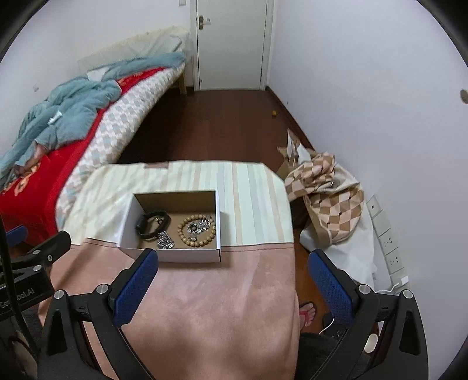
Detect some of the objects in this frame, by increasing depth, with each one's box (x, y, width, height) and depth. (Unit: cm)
- bed: [51, 161, 249, 219]; 25.9 cm
- black wristband: [135, 210, 36, 30]; 32.9 cm
- silver chain jewelry: [156, 231, 18, 18]; 33.4 cm
- wooden bead bracelet: [177, 214, 39, 34]; 35.1 cm
- silver chain jewelry: [187, 217, 26, 25]; 36.0 cm
- white cardboard box: [117, 190, 104, 73]; 36.3 cm
- brown checkered cloth: [285, 152, 79, 94]; 69.3 cm

